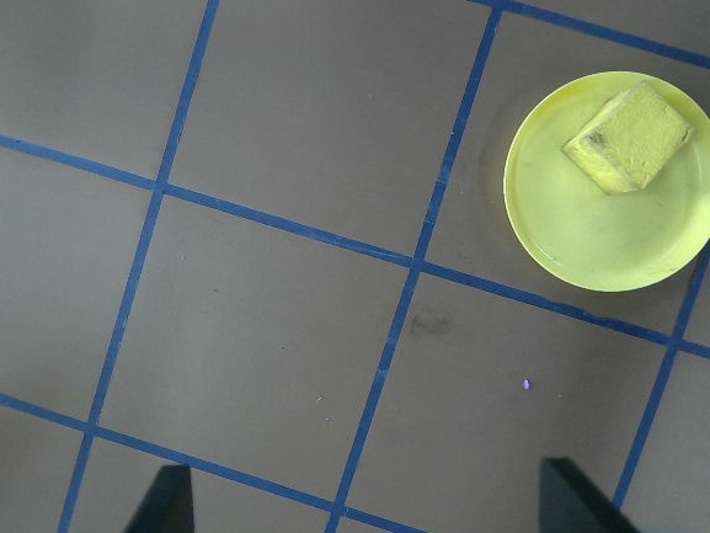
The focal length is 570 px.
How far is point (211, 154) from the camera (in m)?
0.522
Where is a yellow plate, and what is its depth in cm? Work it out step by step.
Position in the image: (620, 243)
Opposite edges: (606, 73), (606, 291)
Apparent size = 291 - 73 = 218 px
True size: about 18.5 cm
Distance from the camera = focal length * true size / apparent size = 570 * 18.5 / 218 = 48.4 cm
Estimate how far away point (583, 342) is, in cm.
51.4
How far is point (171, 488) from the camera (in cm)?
13.0
